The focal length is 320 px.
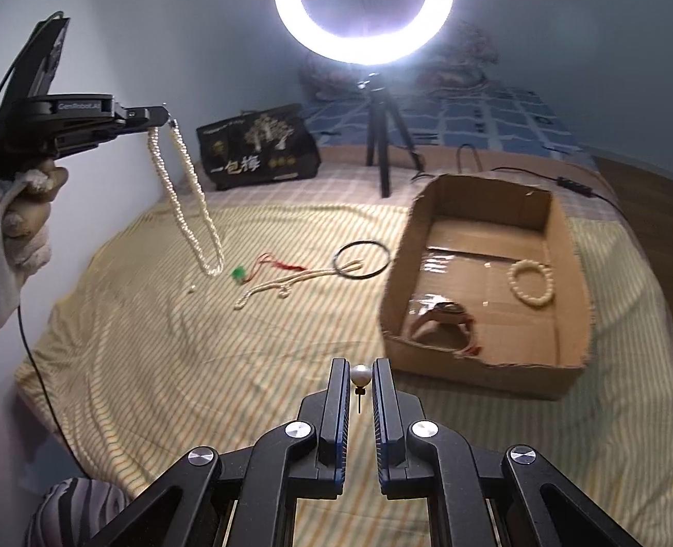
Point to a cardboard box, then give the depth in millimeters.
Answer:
(486, 371), 201 millimeters

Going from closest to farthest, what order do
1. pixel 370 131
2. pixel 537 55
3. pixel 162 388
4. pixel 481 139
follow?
pixel 162 388, pixel 370 131, pixel 481 139, pixel 537 55

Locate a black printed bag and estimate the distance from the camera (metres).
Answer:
(259, 150), 0.571 metres

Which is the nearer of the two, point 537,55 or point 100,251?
point 100,251

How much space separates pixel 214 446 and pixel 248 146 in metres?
0.521

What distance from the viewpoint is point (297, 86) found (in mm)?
1164

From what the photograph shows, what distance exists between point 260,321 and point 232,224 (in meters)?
0.226

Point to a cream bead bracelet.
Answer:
(532,284)

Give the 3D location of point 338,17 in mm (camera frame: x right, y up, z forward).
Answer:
(-6, 385, 363)

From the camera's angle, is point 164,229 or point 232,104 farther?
point 232,104

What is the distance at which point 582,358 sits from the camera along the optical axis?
0.175 meters

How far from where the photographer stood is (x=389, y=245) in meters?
0.396

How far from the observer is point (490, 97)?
101.6 cm

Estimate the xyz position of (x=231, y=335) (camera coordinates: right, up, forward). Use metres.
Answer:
(-0.118, -0.067, 0.335)

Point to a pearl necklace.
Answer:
[187, 201]

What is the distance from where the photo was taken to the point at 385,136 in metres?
0.474

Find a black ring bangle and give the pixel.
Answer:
[362,261]

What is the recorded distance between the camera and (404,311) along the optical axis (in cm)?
29.8

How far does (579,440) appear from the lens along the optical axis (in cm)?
17.4

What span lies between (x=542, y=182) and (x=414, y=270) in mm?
353

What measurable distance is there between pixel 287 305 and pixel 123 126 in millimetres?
250

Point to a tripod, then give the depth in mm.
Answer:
(385, 145), 479 mm

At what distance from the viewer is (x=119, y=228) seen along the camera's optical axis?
1.947ft
